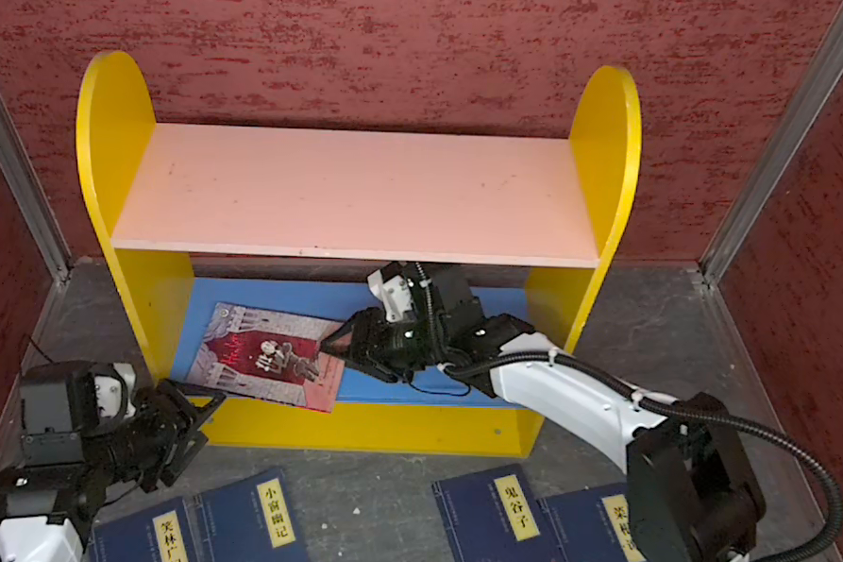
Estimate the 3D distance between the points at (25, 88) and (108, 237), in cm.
47.1
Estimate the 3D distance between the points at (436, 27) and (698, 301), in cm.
66.6
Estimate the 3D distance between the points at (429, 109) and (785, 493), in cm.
76.6
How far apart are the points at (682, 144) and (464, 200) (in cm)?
54.8
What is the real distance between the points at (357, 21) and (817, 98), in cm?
67.9
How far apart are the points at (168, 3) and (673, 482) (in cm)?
82.3
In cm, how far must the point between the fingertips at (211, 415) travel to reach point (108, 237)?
23.6
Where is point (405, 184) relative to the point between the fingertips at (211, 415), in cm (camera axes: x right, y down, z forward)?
22.1, -25.7, -4.8
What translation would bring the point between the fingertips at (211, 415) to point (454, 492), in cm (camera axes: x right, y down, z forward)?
30.3, 12.7, 15.3
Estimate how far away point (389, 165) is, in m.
0.764
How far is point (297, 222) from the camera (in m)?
0.711
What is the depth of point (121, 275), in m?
0.720
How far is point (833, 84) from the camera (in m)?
0.969
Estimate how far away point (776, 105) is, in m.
1.027
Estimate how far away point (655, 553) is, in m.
0.560
